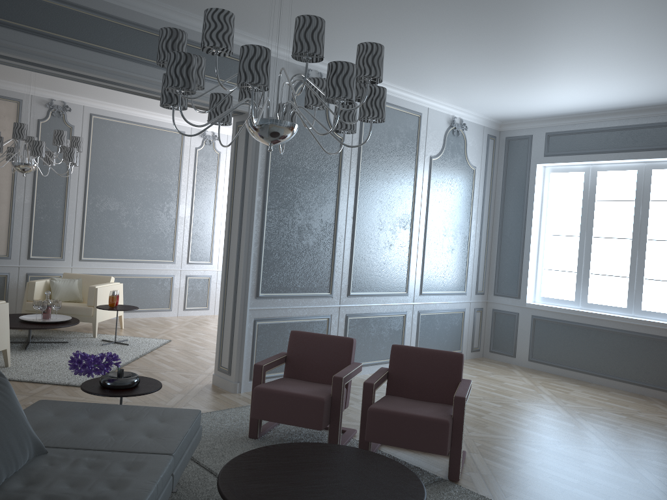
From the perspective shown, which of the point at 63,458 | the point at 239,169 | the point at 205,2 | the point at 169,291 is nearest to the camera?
the point at 63,458

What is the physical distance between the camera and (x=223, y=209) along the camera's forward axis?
27.9 feet

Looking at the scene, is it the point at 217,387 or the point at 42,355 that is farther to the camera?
the point at 42,355

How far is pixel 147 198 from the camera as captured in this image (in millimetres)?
7723

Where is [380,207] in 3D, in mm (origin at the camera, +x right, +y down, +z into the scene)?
(441, -309, 5474)

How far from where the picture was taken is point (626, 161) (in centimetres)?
580

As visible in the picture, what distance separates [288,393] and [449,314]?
3336mm

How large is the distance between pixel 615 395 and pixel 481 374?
1.23 m

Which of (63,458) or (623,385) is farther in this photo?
(623,385)

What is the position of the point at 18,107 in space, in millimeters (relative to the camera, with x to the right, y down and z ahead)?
(-3615, -1525, 6629)

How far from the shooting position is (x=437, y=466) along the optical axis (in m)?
3.32

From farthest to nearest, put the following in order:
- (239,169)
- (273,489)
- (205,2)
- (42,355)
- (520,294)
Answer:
1. (520,294)
2. (42,355)
3. (239,169)
4. (205,2)
5. (273,489)

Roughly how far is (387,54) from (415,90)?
41.8 inches

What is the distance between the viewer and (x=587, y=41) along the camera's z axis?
156 inches

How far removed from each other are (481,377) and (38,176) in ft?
18.0

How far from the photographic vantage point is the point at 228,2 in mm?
3764

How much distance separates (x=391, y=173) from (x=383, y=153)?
0.22m

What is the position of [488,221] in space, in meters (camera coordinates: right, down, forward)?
(1.80, -0.22, 6.70)

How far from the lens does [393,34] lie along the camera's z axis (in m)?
4.11

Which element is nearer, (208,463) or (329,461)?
(329,461)

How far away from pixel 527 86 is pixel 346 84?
3535 mm

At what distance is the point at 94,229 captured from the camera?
7284mm

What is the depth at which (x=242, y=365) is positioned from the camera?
14.8 ft
